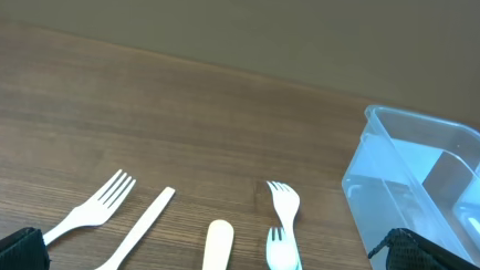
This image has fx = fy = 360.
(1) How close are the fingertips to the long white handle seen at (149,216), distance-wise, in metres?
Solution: 0.230 m
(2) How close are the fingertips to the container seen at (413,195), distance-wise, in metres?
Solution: 0.248 m
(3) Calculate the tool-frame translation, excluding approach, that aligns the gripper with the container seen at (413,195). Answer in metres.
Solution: right 0.156 m, then down 0.108 m
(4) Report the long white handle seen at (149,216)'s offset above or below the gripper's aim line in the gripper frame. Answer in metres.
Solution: down 0.141 m
